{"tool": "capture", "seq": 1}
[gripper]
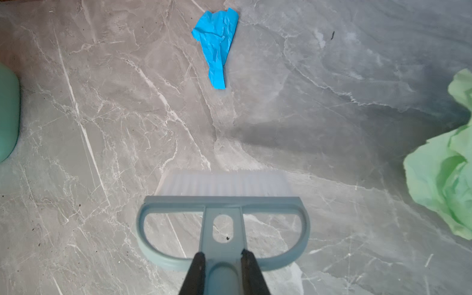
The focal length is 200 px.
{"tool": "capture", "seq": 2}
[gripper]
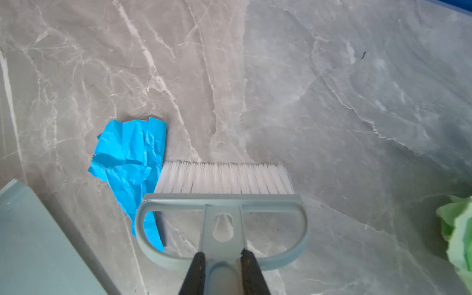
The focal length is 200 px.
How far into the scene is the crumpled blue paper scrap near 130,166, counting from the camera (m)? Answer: 0.164 meters
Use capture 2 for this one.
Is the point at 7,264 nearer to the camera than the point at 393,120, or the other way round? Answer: The point at 7,264
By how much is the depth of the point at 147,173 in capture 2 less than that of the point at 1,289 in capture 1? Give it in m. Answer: 0.096 meters
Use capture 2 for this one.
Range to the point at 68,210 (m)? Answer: 0.154 meters
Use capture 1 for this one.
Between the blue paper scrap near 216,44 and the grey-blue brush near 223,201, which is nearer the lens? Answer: The grey-blue brush
